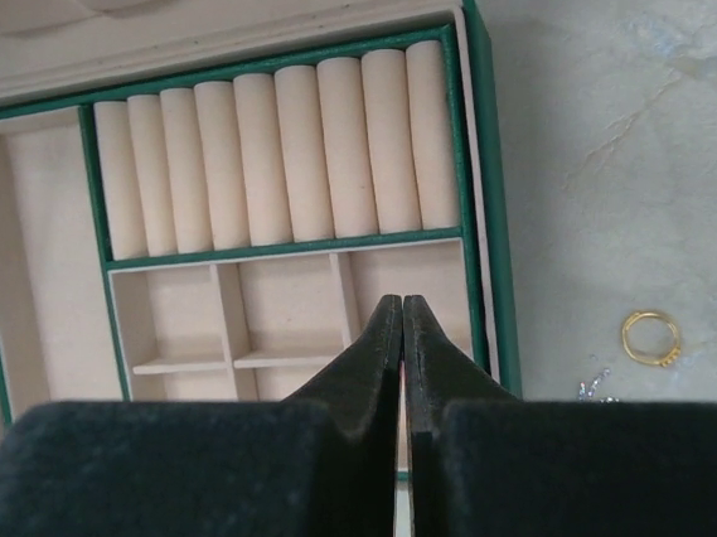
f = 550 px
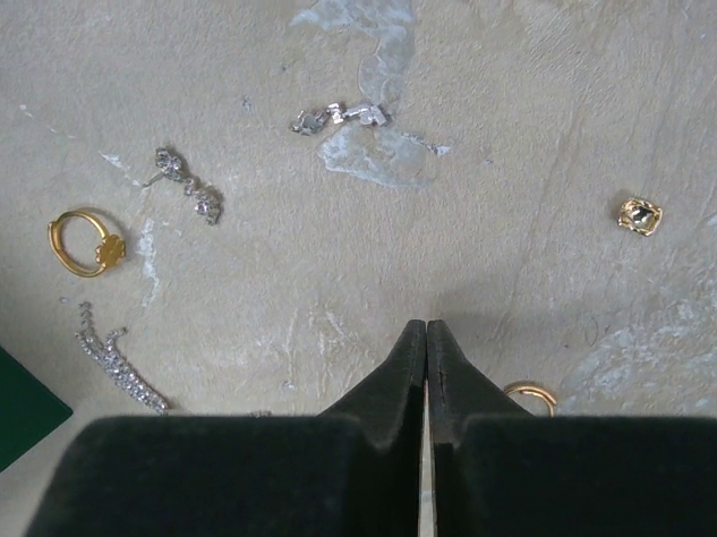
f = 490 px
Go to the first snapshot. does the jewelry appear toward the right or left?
Right
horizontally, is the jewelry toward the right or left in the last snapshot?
Left
